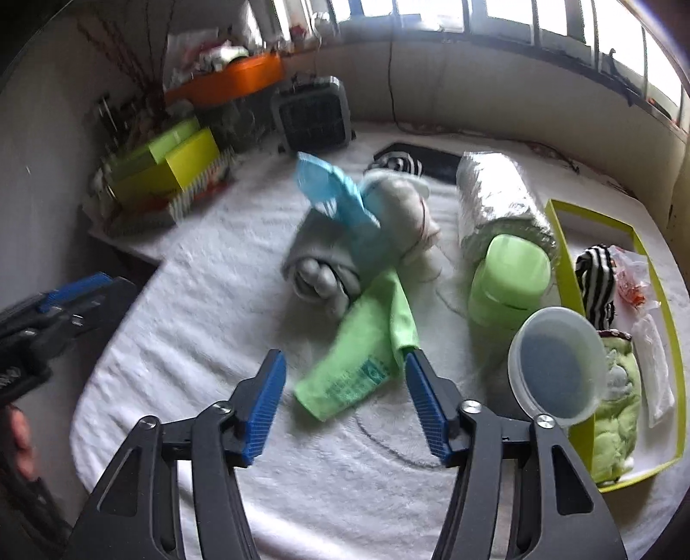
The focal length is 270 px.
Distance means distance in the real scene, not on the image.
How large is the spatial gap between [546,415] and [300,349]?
0.170 metres

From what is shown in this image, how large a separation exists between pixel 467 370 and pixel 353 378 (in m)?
0.081

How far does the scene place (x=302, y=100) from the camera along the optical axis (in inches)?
12.56

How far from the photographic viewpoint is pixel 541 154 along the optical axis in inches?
13.82

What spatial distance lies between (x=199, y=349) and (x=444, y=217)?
0.277 m

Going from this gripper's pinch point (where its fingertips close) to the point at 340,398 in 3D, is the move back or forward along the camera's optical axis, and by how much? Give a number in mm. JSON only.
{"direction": "forward", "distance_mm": 32}

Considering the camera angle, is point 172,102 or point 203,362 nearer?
point 203,362

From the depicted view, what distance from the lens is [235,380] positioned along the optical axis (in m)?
0.189

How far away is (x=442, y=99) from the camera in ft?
1.336

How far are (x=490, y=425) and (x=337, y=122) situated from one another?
0.426 meters

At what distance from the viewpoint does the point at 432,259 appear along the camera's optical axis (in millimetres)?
230

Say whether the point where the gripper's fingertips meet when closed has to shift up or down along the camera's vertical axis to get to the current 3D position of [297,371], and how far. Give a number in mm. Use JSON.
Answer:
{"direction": "down", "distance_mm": 24}

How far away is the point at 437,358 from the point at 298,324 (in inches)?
4.39

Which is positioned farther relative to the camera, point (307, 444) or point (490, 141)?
point (490, 141)

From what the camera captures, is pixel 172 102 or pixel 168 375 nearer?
pixel 168 375

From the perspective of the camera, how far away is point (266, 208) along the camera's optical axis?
327mm

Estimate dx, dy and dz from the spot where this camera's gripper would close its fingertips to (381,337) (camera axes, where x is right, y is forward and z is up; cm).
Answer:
(2.5, 5.2, 0.3)

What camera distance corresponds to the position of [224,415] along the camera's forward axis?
0.234 feet

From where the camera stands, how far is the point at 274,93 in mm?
315

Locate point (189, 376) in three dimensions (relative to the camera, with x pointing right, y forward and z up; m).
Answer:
(-0.136, 0.196, -0.077)

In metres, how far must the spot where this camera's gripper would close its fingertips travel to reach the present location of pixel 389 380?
0.060

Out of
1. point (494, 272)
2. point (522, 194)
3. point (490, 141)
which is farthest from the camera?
point (490, 141)

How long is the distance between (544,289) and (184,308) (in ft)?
1.033

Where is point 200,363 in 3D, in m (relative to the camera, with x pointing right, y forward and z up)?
(-0.125, 0.203, -0.066)

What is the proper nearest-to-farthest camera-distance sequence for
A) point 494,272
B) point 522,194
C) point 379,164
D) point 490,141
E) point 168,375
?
1. point 494,272
2. point 522,194
3. point 168,375
4. point 379,164
5. point 490,141

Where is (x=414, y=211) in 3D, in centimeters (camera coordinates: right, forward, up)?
(5.6, 19.6, 6.1)

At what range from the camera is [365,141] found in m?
0.416
